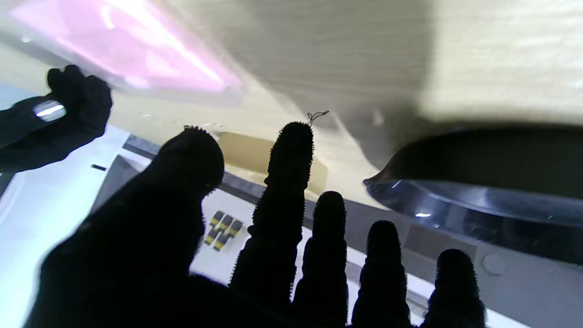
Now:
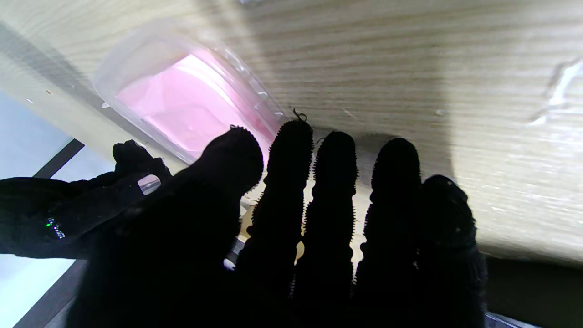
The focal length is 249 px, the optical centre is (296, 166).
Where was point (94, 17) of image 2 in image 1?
out of view
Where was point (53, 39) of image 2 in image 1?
out of view
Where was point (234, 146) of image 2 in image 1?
on the gripper
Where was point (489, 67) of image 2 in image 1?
out of view
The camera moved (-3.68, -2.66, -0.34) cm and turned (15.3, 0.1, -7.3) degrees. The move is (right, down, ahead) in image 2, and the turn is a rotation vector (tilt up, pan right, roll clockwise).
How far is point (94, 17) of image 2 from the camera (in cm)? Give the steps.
In image 1: out of view, so can't triangulate
Estimated depth ≈ 12.5 cm
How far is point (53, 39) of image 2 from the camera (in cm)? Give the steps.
In image 1: out of view, so can't triangulate
Estimated depth ≈ 17.0 cm
